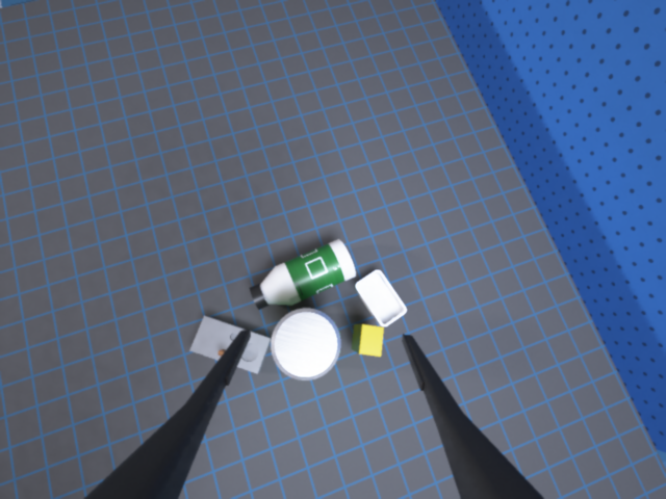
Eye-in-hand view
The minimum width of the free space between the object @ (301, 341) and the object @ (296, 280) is 0.013m.
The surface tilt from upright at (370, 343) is 90°.
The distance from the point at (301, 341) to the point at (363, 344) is 0.082m.
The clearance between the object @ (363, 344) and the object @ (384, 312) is 0.008m.
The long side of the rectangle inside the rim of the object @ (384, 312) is 0.061m.
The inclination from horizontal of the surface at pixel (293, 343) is 0°.
